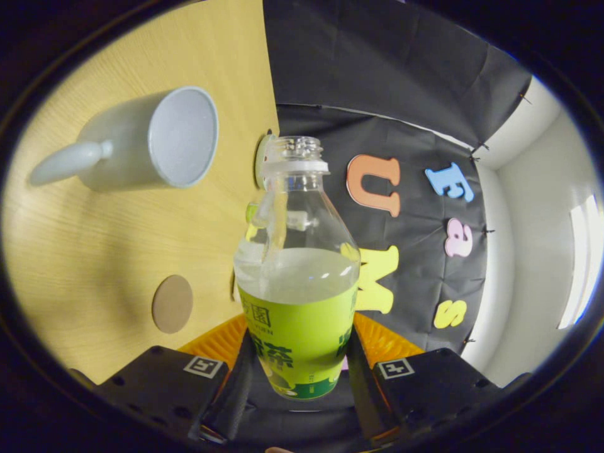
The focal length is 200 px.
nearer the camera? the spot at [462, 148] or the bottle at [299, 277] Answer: bottle at [299, 277]
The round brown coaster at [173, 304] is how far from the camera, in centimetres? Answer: 27.3
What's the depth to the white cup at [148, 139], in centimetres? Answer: 8.0
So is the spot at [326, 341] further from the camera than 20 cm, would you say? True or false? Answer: false
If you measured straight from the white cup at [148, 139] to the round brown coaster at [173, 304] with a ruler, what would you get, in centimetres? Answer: 31.6
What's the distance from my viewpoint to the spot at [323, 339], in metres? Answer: 0.086
